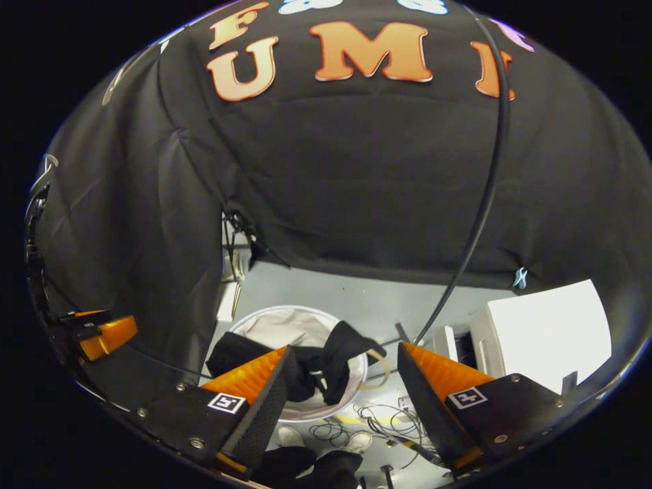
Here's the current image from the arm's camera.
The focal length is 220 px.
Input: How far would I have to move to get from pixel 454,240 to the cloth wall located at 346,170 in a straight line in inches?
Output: 25.9 in
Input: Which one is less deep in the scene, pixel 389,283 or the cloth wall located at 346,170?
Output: the cloth wall located at 346,170
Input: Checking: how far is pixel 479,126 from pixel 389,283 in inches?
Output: 43.5 in
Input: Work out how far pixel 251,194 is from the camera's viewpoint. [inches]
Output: 40.8 in
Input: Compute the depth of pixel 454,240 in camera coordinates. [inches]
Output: 37.3 in
